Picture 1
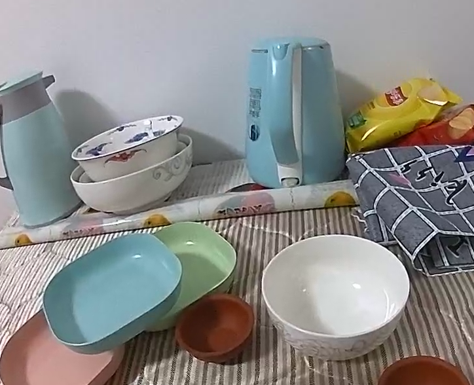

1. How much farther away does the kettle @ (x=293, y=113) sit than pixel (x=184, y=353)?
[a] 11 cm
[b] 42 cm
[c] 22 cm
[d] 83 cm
a
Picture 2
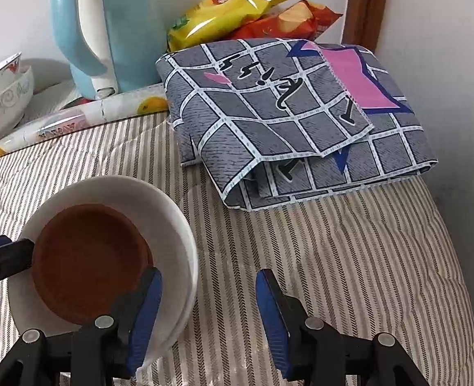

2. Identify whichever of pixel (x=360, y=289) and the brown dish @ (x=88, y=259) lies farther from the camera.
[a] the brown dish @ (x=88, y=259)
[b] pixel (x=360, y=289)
b
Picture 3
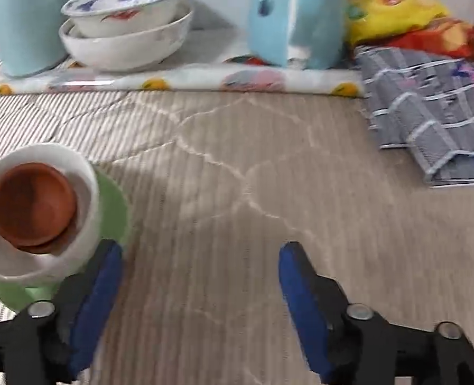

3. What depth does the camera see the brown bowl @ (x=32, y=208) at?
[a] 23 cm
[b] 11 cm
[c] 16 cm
a
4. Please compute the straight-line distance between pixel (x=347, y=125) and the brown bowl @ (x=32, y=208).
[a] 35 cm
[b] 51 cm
a
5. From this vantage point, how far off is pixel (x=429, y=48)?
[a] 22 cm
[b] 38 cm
b
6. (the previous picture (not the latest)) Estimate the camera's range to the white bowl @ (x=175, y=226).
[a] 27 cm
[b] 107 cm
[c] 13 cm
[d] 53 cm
c
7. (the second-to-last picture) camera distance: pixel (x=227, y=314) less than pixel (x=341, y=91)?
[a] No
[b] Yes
b
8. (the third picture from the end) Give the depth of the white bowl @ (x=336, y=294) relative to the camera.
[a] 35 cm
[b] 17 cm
a
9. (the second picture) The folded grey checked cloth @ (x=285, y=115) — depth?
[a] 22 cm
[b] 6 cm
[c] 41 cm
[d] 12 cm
a
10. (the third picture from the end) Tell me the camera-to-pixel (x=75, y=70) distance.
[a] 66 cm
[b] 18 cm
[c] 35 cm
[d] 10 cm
a
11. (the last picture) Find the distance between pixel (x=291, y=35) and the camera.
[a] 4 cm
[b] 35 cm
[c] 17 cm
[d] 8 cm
b
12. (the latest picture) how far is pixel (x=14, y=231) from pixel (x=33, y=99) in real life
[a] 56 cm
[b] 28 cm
b
